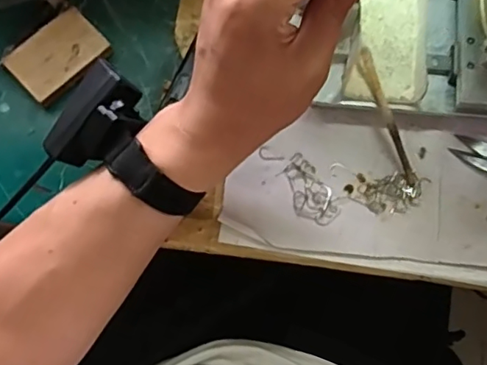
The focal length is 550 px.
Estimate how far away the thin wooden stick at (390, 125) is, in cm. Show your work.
Edges: (360, 47), (412, 189)
Actual size: about 11.4 cm
Size in the image = sqrt((412 - 360)^2 + (189 - 47)^2) = 151 px
Distance from the camera = focal length * actual size / size in the image = 550 * 11.4 / 151 = 41.5 cm
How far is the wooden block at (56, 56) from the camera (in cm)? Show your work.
Edges: (21, 85), (92, 23)
Actual size: about 7.4 cm
Size in the image = sqrt((92 - 21)^2 + (85 - 23)^2) = 94 px
Distance from the camera = focal length * actual size / size in the image = 550 * 7.4 / 94 = 43.3 cm
